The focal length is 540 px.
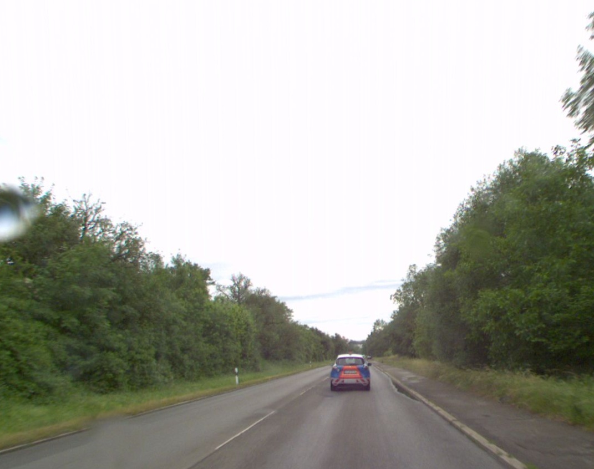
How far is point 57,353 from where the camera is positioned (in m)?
22.3

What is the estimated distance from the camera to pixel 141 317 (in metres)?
27.8

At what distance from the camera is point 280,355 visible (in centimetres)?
7602

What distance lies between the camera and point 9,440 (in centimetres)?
1054

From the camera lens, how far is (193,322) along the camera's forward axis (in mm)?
37564

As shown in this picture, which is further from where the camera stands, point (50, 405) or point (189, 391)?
point (189, 391)

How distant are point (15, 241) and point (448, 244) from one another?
878 inches

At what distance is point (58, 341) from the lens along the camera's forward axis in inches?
903

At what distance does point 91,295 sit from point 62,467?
18312 mm

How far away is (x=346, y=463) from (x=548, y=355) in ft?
40.1

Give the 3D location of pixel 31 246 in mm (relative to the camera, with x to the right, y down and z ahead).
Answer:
(-12636, 803, 27835)

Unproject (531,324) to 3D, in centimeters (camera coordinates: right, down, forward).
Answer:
(690, 257, 1505)

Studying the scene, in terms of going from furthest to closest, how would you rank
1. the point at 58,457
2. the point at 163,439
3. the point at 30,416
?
the point at 30,416, the point at 163,439, the point at 58,457

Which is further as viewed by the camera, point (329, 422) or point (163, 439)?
point (329, 422)

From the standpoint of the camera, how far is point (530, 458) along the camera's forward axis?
21.1ft

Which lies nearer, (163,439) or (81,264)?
(163,439)

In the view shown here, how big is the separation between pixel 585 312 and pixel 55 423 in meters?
14.5

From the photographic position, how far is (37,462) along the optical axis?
841 centimetres

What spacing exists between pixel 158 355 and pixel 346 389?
14.2 metres

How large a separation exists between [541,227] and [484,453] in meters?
12.3

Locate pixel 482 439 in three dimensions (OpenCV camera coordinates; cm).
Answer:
(302, 324, 804)

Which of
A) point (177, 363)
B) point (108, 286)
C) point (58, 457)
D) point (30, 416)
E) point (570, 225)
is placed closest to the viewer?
point (58, 457)

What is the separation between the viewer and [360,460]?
705cm
